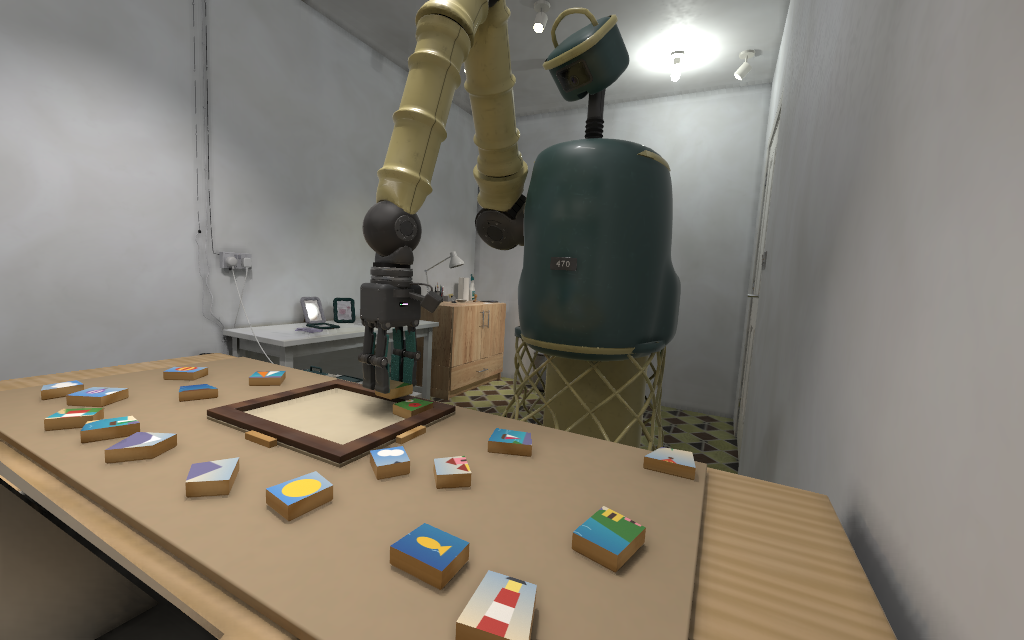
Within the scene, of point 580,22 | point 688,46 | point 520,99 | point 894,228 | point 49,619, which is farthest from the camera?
point 520,99

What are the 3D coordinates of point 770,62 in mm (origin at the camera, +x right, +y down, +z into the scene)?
(1766, -1759, 2847)

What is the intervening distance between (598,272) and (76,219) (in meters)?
2.16

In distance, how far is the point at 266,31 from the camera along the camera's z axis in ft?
7.56

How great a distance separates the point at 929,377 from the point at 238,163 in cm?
277.6

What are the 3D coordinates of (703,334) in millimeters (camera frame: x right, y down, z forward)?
(1584, 120, 3447)

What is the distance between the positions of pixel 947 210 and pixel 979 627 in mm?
291

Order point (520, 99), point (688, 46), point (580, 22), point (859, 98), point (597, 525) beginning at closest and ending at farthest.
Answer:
point (597, 525), point (859, 98), point (580, 22), point (688, 46), point (520, 99)

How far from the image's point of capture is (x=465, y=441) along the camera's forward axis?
56.2 cm

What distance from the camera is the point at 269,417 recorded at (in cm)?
59.5

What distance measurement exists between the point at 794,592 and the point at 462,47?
77.7cm

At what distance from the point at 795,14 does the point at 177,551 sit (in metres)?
2.63

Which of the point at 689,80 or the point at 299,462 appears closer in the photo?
the point at 299,462

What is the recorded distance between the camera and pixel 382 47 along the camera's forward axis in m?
2.94

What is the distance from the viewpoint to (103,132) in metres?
1.76

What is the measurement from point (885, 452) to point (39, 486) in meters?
0.83

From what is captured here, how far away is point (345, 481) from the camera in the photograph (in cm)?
44.0

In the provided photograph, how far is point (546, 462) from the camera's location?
51.2 centimetres

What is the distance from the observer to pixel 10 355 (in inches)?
62.58

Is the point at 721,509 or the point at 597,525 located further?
the point at 721,509

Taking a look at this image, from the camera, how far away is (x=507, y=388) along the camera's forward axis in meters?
3.92

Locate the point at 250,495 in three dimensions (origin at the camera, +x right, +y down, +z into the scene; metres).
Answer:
(-0.253, 0.170, 0.404)

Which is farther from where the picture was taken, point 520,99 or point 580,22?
point 520,99
